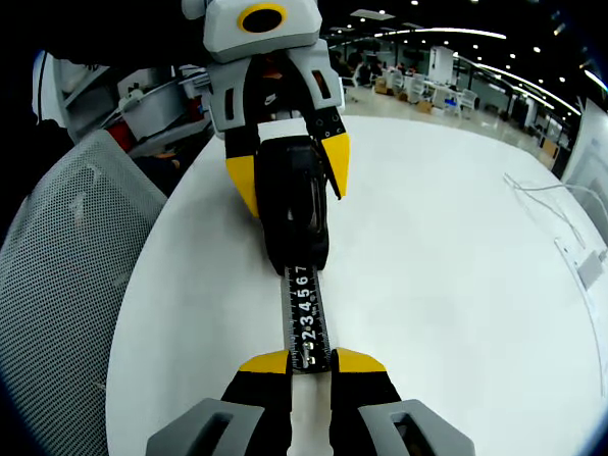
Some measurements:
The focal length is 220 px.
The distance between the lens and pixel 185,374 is 11 centimetres.
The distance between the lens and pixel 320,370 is 10 centimetres.
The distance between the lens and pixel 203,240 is 20 centimetres.
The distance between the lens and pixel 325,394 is 10 centimetres.
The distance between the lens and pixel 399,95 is 340 centimetres.
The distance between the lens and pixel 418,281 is 15 centimetres.
